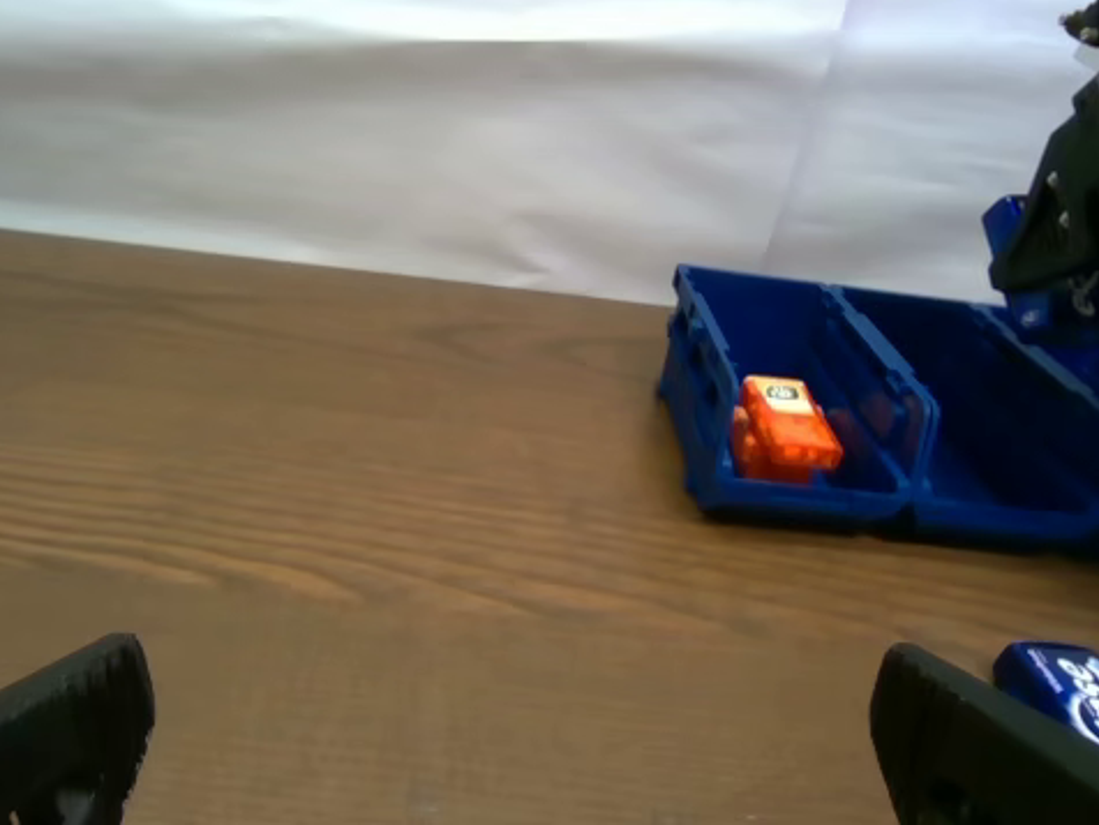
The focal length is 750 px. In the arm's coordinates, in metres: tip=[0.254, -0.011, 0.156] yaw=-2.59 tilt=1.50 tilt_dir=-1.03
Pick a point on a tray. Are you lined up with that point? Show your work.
Tray: pixel (813, 500)
Going straight down, the gripper lands: below the image
Error right in the image ~ 0.160 m
Error up in the image ~ 0.236 m
Image right, in the arm's axes = (cos(yaw), sin(yaw)) = (cos(-2.59), sin(-2.59)) = (-0.852, -0.524)
Image up, in the arm's axes = (-sin(yaw), cos(yaw)) = (0.524, -0.852)
Move = error right * image right + error up * image up = 0.160 * (-0.852, -0.524) + 0.236 * (0.524, -0.852) = (-0.013, -0.285) m
New position = tip + move = (0.254, -0.011) + (-0.013, -0.285) = (0.241, -0.296) m
Length of the move = sqrt((-0.013)**2 + (-0.285)**2) = 0.285 m
Lined up (within 0.02 m)? 0.285 >= 0.02, so no
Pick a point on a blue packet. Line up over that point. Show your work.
Blue packet: pixel (1095, 692)
Going straight down, the gripper lands: below the image
Error right in the image ~ 0.242 m
Error up in the image ~ 0.139 m
Image right, in the arm's axes = (cos(yaw), sin(yaw)) = (cos(-2.59), sin(-2.59)) = (-0.852, -0.524)
Image up, in the arm's axes = (-sin(yaw), cos(yaw)) = (0.524, -0.852)
Move = error right * image right + error up * image up = 0.242 * (-0.852, -0.524) + 0.139 * (0.524, -0.852) = (-0.133, -0.245) m
New position = tip + move = (0.254, -0.011) + (-0.133, -0.245) = (0.121, -0.256) m
Length of the move = sqrt((-0.133)**2 + (-0.245)**2) = 0.279 m
Already lined up (within 0.02 m)? 0.279 >= 0.02, so no
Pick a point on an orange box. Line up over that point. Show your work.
Orange box: pixel (788, 428)
Going straight down, the gripper lands: below the image
Error right in the image ~ 0.153 m
Error up in the image ~ 0.276 m
Image right, in the arm's axes = (cos(yaw), sin(yaw)) = (cos(-2.59), sin(-2.59)) = (-0.852, -0.524)
Image up, in the arm's axes = (-sin(yaw), cos(yaw)) = (0.524, -0.852)
Move = error right * image right + error up * image up = 0.153 * (-0.852, -0.524) + 0.276 * (0.524, -0.852) = (0.014, -0.315) m
New position = tip + move = (0.254, -0.011) + (0.014, -0.315) = (0.268, -0.326) m
Length of the move = sqrt(0.014**2 + (-0.315)**2) = 0.315 m
Already lined up (within 0.02 m)? 0.315 >= 0.02, so no
